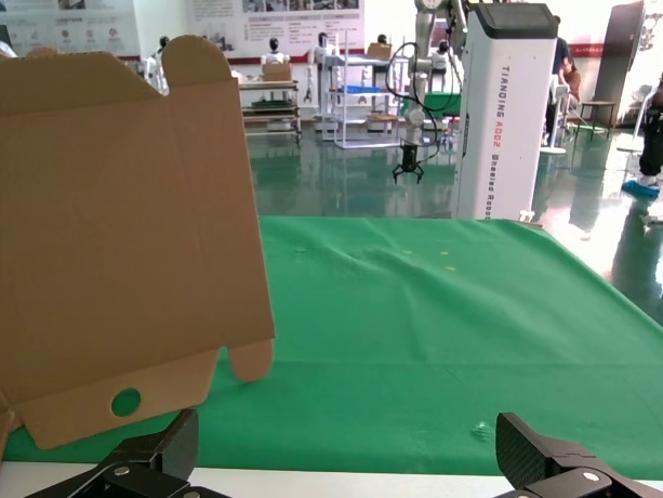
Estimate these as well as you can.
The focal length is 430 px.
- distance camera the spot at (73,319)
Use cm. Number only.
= 31.6
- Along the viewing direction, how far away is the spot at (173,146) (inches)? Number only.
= 11.2
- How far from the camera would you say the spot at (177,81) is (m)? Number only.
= 0.271
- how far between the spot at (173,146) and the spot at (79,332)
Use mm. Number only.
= 163
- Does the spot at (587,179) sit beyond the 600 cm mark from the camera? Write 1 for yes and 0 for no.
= 0
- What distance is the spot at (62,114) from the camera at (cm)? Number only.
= 26.0
